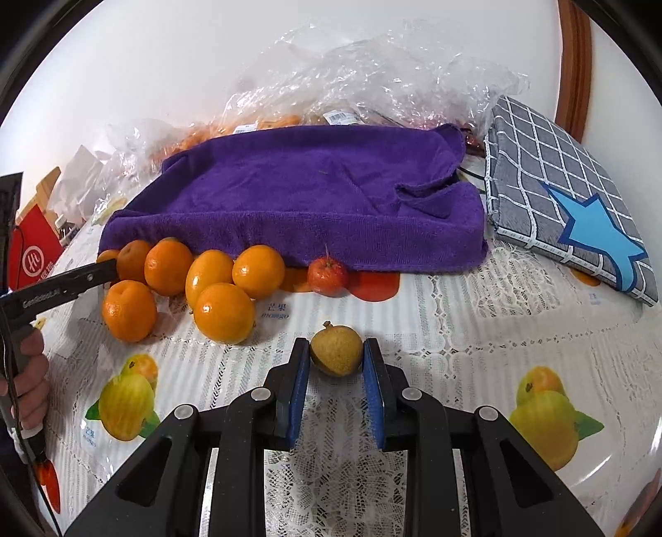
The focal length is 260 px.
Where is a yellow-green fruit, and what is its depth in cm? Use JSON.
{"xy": [336, 347], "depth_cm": 10.6}
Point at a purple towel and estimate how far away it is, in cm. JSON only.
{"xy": [380, 194], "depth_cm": 21.0}
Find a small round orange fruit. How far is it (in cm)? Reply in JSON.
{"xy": [258, 271], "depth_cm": 14.1}
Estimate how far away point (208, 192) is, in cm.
25.3
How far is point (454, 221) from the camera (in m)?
0.165
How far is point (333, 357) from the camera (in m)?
0.105
